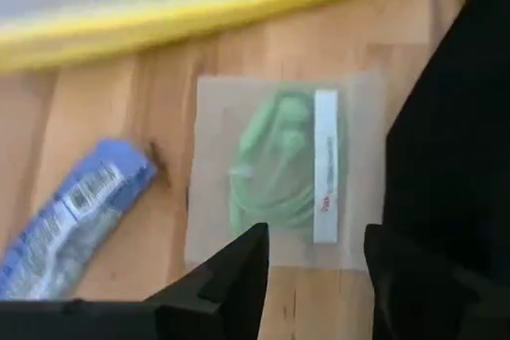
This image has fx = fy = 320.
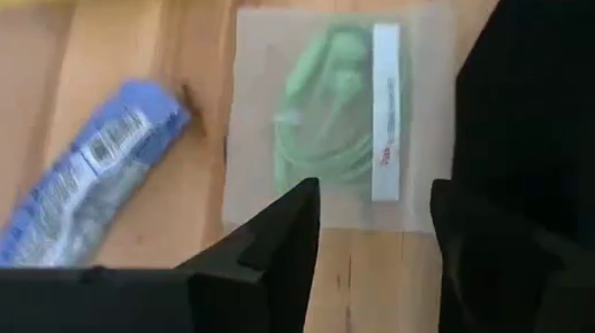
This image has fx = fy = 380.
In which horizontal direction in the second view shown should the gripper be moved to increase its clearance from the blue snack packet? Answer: Right
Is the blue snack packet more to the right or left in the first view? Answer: Left
